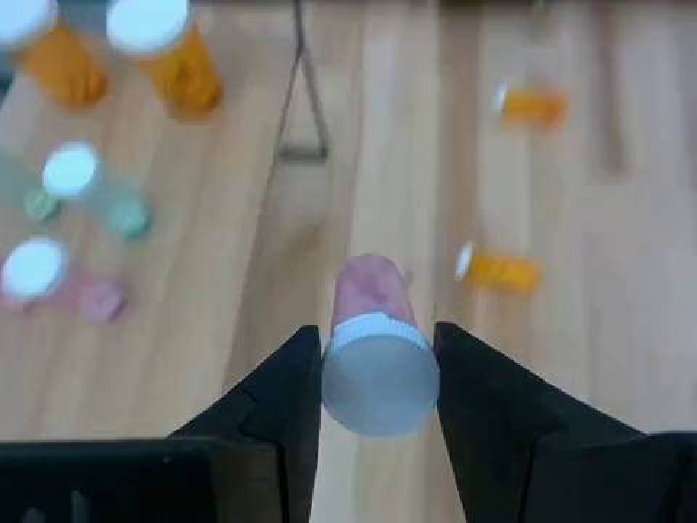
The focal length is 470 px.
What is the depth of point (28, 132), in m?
0.308
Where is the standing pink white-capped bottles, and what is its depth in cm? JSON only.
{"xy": [37, 272], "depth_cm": 20.3}
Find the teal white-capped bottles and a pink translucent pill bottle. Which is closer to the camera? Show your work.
Teal white-capped bottles: pixel (73, 175), depth ≈ 21.9 cm
Pink translucent pill bottle: pixel (369, 295), depth ≈ 11.7 cm
Comparison: 11.7 < 21.9
Closer: pink translucent pill bottle
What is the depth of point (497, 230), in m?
0.410
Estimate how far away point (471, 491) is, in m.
0.083
